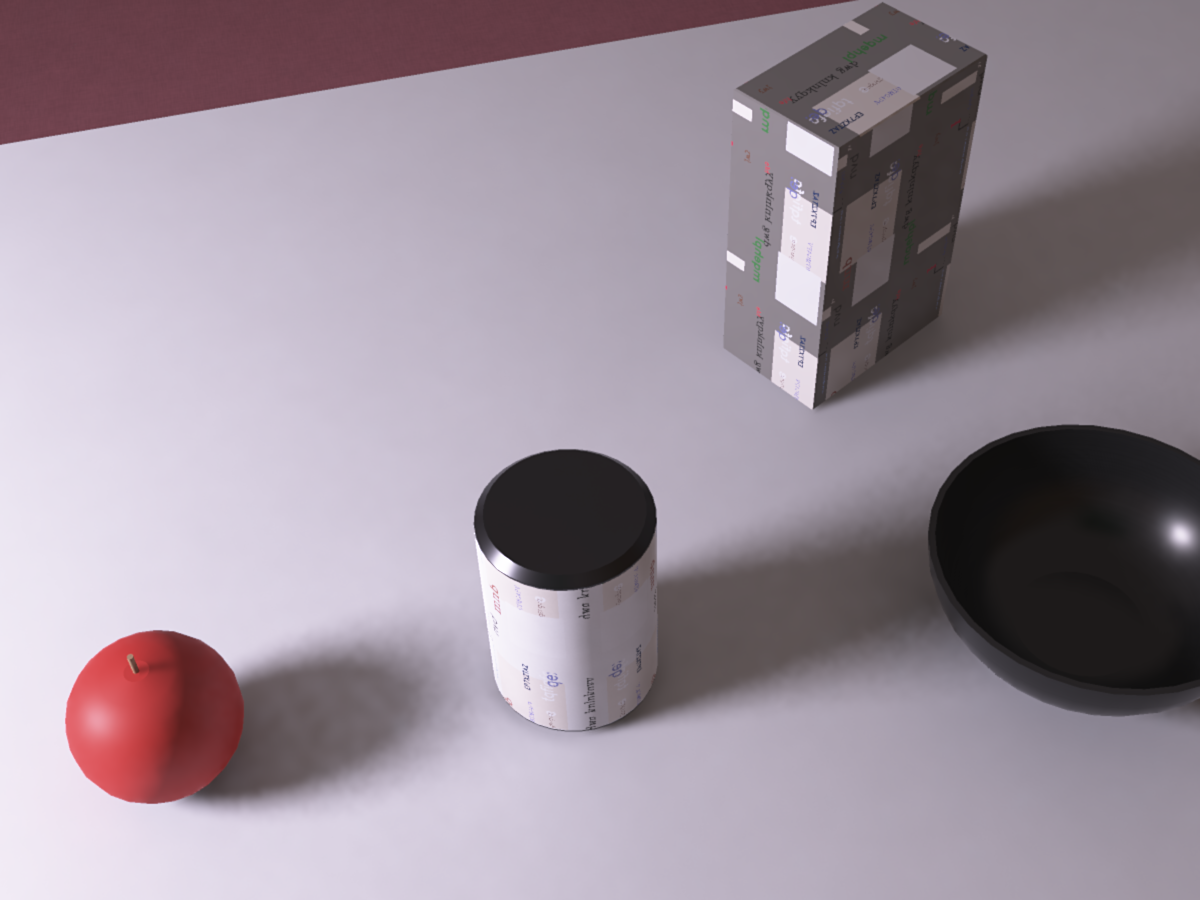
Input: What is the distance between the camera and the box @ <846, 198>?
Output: 28.3 in
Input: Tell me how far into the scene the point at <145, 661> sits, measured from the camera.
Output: 25.1 in
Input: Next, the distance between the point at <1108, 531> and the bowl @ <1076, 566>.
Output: 0.9 in
